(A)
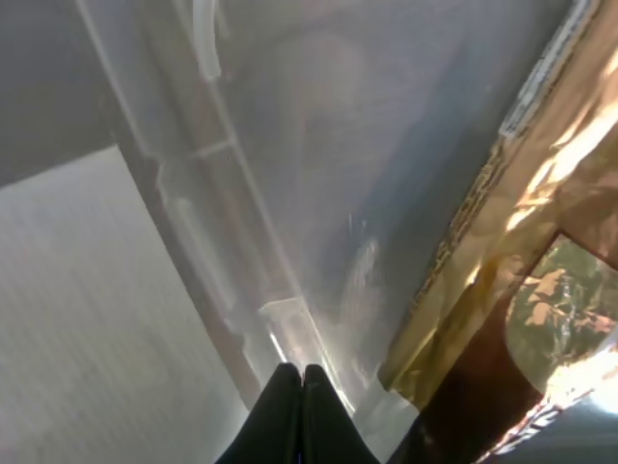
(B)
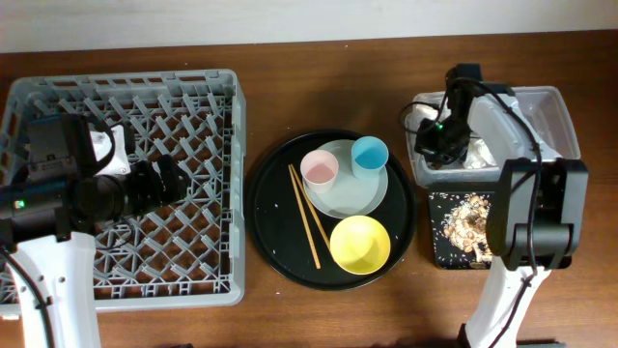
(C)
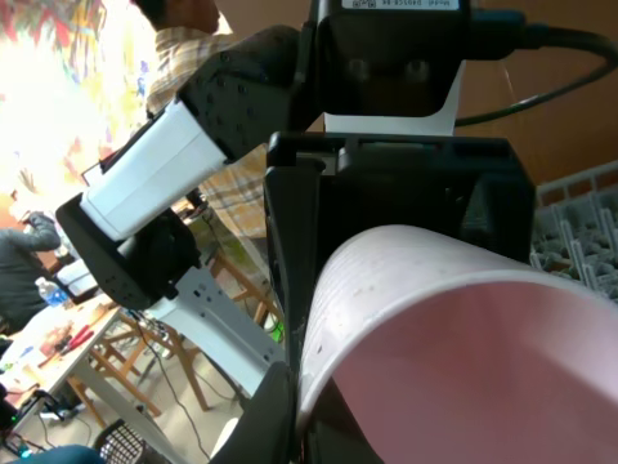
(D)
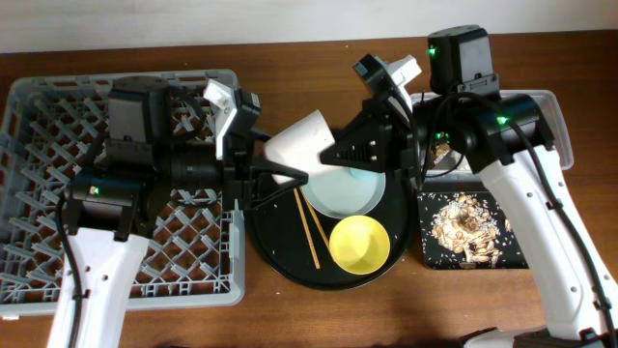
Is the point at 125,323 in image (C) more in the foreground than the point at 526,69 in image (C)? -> No.
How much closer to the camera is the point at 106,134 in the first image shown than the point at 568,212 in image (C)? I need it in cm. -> 61.1 cm.
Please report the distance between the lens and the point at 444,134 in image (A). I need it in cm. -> 9.8 cm.
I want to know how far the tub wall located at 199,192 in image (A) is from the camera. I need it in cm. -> 10.7 cm.
